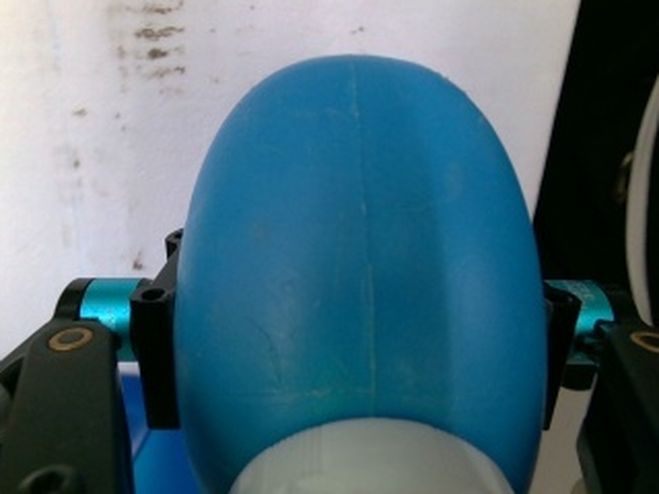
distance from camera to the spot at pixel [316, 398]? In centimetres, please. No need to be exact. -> 6 centimetres
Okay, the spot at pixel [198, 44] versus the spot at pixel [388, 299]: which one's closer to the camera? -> The spot at pixel [388, 299]
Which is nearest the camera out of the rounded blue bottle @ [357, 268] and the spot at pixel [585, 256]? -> The rounded blue bottle @ [357, 268]
